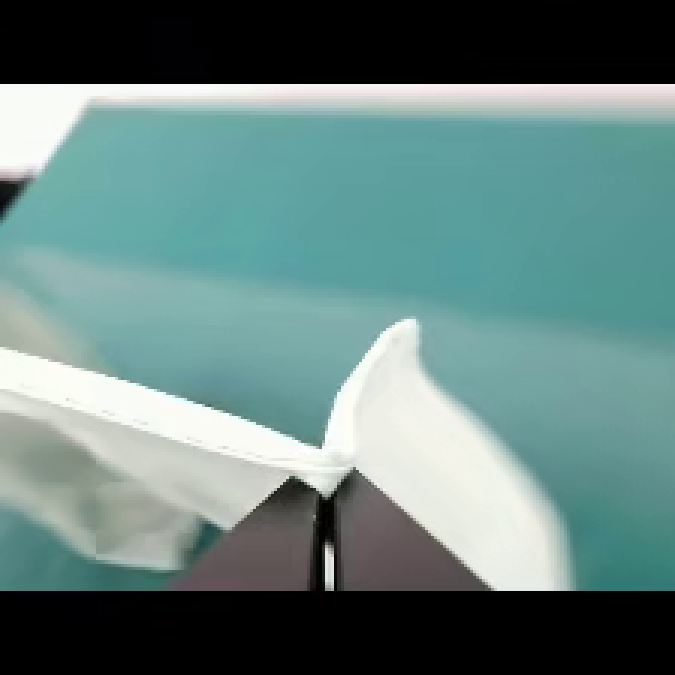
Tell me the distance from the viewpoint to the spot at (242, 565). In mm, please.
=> 110 mm
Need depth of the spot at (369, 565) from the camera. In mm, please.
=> 115 mm
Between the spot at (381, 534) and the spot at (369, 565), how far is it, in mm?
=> 10 mm
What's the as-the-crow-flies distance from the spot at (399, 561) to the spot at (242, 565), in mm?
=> 26 mm
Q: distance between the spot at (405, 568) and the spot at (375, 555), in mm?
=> 7 mm
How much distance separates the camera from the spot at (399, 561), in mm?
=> 113 mm
